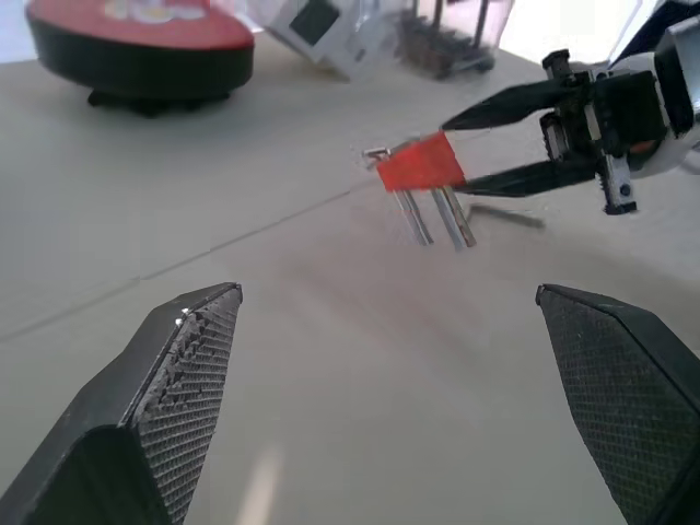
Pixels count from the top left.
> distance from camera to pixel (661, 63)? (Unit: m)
0.218 m from the camera.
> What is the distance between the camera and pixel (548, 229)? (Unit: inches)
Approximately 14.3 in.
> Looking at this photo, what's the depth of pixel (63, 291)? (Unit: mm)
Pixel (63, 291) sits about 246 mm away.
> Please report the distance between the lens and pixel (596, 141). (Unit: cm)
I'd estimate 23.4 cm.
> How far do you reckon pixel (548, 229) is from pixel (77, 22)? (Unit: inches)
Roughly 17.1 in in a straight line.
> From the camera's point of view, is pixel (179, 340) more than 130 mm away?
no
